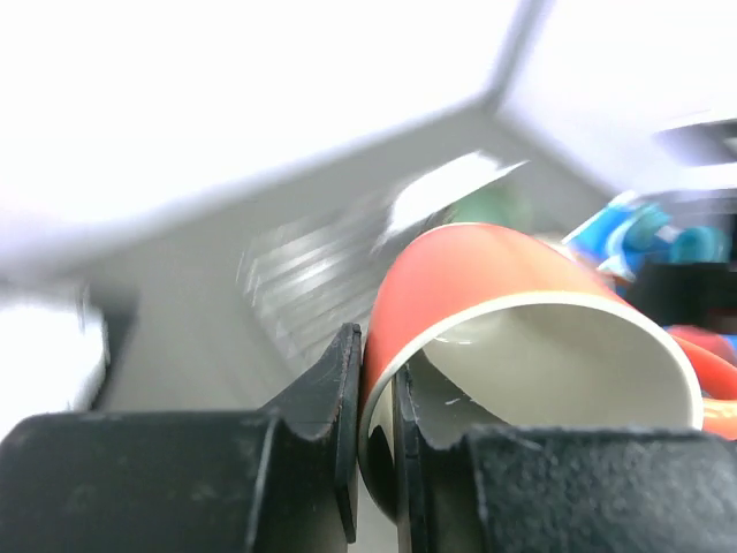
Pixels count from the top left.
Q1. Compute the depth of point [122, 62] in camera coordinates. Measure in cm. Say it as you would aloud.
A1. forty-nine centimetres

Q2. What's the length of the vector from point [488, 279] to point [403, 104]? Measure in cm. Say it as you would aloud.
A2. eighty-two centimetres

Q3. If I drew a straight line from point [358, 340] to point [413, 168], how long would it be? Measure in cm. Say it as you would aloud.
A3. seventy-eight centimetres

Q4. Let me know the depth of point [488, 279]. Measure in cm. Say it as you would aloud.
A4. eleven centimetres

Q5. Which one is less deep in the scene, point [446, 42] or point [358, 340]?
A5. point [358, 340]

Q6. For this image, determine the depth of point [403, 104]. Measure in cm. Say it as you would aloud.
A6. eighty-six centimetres

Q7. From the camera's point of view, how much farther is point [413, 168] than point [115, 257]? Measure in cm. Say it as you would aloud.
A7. twenty-two centimetres

